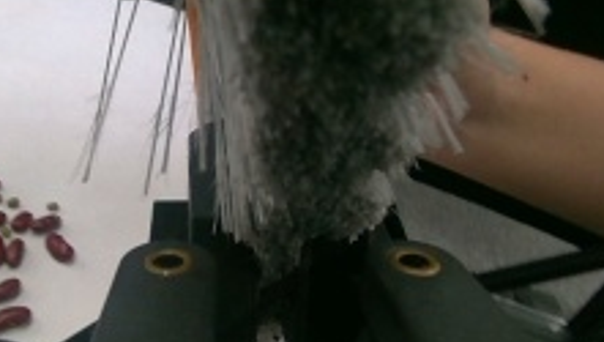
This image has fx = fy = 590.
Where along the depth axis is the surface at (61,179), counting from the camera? Approximately 0.292 metres.
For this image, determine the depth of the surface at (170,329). Approximately 0.062 metres.
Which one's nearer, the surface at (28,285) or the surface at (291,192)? The surface at (291,192).
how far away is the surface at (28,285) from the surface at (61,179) Approximately 0.075 metres.
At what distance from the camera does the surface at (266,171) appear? Approximately 0.069 metres.
